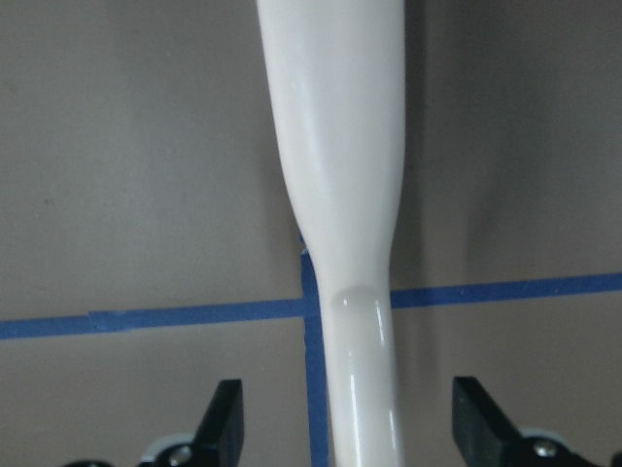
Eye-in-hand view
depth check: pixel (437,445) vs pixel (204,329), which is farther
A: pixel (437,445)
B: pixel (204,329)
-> A
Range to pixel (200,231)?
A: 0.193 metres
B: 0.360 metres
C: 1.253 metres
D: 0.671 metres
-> A
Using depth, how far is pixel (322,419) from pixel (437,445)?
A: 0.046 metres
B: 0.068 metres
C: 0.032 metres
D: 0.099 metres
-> B
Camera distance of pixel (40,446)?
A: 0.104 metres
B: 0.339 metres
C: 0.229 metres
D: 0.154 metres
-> C
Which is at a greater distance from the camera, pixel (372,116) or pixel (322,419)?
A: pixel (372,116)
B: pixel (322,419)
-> B
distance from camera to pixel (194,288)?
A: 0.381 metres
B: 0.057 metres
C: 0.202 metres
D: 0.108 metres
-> C
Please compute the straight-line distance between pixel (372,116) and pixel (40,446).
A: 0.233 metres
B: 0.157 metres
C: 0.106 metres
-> A
